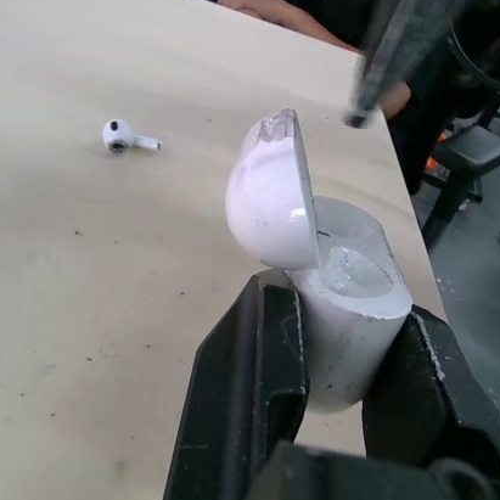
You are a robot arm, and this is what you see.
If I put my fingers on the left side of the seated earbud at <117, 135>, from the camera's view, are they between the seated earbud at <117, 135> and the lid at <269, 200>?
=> no
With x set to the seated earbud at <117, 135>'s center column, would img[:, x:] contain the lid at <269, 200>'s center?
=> yes
